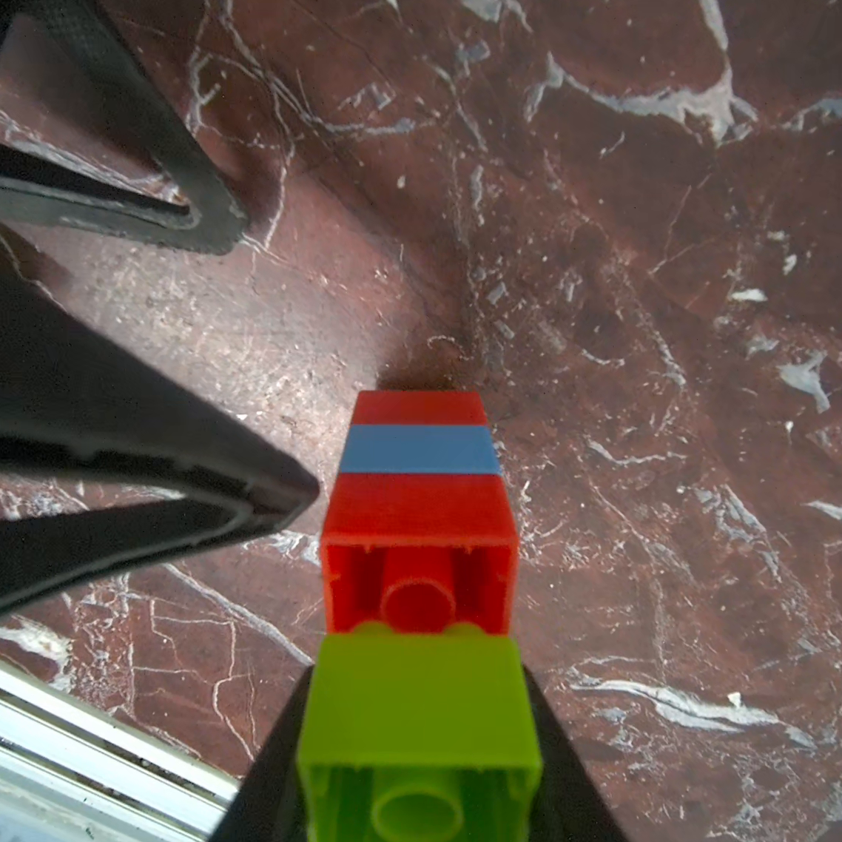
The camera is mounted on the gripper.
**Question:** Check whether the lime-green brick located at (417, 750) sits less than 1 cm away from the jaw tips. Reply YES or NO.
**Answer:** NO

